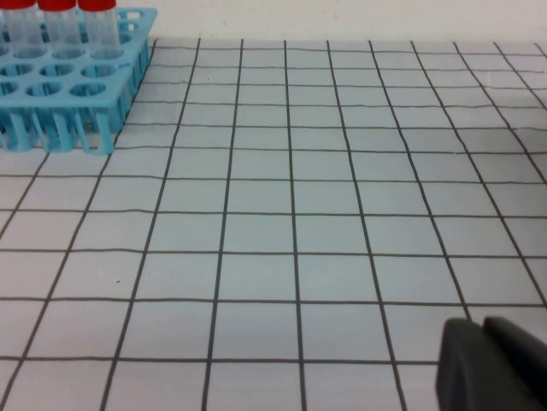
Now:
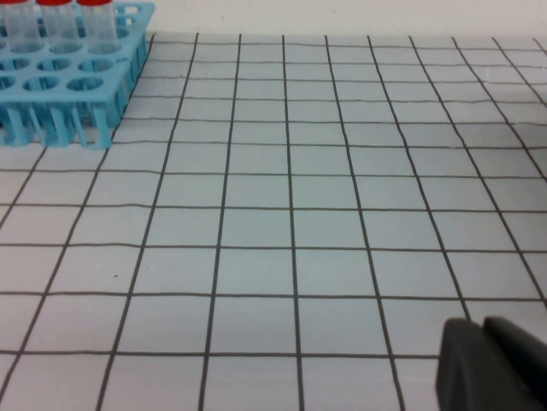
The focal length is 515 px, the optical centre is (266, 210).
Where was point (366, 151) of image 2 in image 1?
[368, 157]
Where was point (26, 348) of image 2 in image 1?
[29, 354]
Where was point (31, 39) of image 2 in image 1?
[34, 45]
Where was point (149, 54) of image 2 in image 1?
[152, 59]
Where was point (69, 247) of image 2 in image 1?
[72, 253]
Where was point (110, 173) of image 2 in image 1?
[113, 178]
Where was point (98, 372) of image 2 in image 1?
[101, 377]
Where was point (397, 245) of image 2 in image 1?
[400, 250]
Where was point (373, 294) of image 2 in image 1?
[375, 299]
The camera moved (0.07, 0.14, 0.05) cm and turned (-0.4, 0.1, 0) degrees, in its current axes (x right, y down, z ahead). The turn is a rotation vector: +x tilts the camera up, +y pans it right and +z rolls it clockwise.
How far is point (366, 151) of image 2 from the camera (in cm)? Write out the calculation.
Same point in image 1: (368, 157)
Lens distortion: small
With the camera's turn undone = (368, 157) rotated by (0.4, -0.1, 0) degrees = (367, 153)
Shift in y = 153 − 151 = 2 px, too small to triangulate
Estimated depth ≈ 44.6 cm
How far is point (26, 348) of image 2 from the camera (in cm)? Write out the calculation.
Same point in image 1: (29, 354)
Lens distortion: small
With the camera's turn undone = (29, 354) rotated by (0.4, -0.1, 0) degrees = (28, 350)
Shift in x = 28 − 26 = 2 px, too small to triangulate
Estimated depth ≈ 28.9 cm
